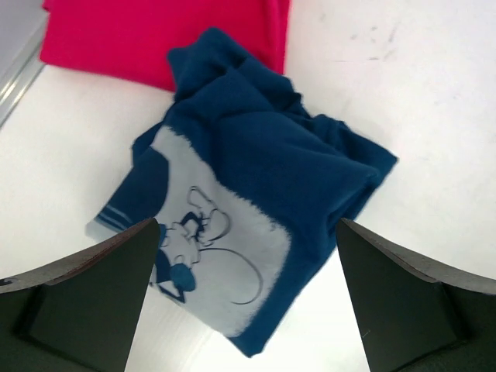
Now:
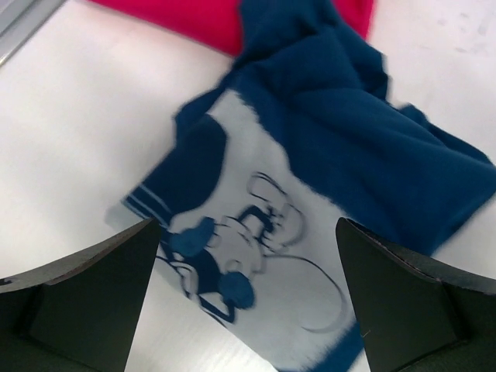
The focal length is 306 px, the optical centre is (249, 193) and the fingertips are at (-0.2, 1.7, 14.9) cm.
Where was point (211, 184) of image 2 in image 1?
[161, 198]
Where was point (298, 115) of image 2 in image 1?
[219, 138]
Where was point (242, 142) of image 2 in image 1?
[179, 164]
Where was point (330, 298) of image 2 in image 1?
[249, 278]
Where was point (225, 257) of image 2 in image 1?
[173, 253]
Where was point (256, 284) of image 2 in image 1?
[194, 271]
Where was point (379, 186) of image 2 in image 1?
[284, 188]
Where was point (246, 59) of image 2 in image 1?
[179, 97]
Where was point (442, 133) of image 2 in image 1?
[348, 136]
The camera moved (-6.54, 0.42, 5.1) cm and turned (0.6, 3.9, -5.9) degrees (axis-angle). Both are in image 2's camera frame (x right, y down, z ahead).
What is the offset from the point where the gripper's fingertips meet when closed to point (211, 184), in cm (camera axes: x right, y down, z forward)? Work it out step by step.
Match in image 1: (161, 198)
Lens distortion: small
Without the rotation = (161, 198) rotated by (-0.6, -3.9, 5.9) degrees = (138, 191)
Parallax in x = 138 - 211 = -73 px
Pixels from centre = 138 - 249 = -111 px
Depth = (focal length * move right - pixels from centre * move ahead) / parallax = (306 * (-6.54) - (-111) * 5.1) / (-73) = (-2001.24 - (-566.1)) / (-73) = -1435.14 / (-73) = 19.7 cm
Right of the camera = (x - centre x) * depth / focal length = (211 - 249) * 19.7 / 306 = -2.4 cm
Down from the camera = (y - centre y) * depth / focal length = (184 - 193) * 19.7 / 306 = -0.6 cm
Offset = (right, down, depth) - fingertips = (-2.4, -0.6, 19.7) - (-0.2, 1.7, 14.9) = (-2.2, -2.3, 4.8) cm
Between the fingers? no
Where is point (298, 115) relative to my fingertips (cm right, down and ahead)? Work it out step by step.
Match in image 1: (219, 138)
Lens distortion: small
Without the rotation = (219, 138) rotated by (-0.6, -3.9, 5.9) degrees = (204, 137)
Parallax in x = 204 - 298 = -94 px
Pixels from centre = 204 - 249 = -45 px
Depth = (focal length * move right - pixels from centre * move ahead) / parallax = (306 * (-6.54) - (-45) * 5.1) / (-94) = (-2001.24 - (-229.5)) / (-94) = -1771.74 / (-94) = 18.8 cm
Right of the camera = (x - centre x) * depth / focal length = (298 - 249) * 18.8 / 306 = 3.0 cm
Down from the camera = (y - centre y) * depth / focal length = (115 - 193) * 18.8 / 306 = -4.8 cm
Offset = (right, down, depth) - fingertips = (3.0, -4.8, 18.8) - (-0.2, 1.7, 14.9) = (3.2, -6.5, 3.9) cm
Between the fingers? no
